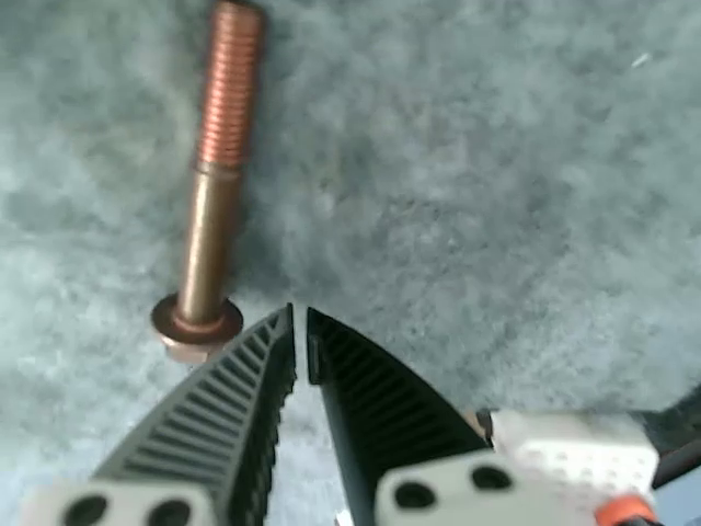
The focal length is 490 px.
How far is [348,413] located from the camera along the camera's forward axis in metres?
0.095

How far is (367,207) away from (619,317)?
90 millimetres

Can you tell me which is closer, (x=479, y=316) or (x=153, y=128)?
(x=153, y=128)

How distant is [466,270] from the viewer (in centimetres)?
13.4

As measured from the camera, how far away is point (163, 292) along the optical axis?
127 millimetres

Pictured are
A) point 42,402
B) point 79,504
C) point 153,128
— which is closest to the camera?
point 79,504

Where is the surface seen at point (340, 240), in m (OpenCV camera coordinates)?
(-0.003, -0.006, 0.124)

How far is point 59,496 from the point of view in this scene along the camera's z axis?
0.071 m

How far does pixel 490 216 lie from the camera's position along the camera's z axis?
125 millimetres

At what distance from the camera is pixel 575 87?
10.8 cm

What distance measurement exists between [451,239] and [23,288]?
0.107 m

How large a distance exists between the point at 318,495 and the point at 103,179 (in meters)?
0.140

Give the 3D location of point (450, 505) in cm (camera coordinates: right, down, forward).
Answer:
(1.4, 3.4, 7.0)

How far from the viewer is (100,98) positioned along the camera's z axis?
0.098 meters

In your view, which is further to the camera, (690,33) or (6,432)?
(6,432)

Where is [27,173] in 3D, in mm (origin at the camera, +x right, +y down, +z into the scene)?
(-68, -20, 105)

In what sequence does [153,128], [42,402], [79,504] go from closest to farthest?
[79,504]
[153,128]
[42,402]

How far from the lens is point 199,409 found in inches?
3.68

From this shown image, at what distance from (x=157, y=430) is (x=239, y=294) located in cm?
4.7

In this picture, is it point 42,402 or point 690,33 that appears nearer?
point 690,33

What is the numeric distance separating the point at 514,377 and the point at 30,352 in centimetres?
14.3

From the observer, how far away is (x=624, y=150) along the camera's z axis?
0.118 meters
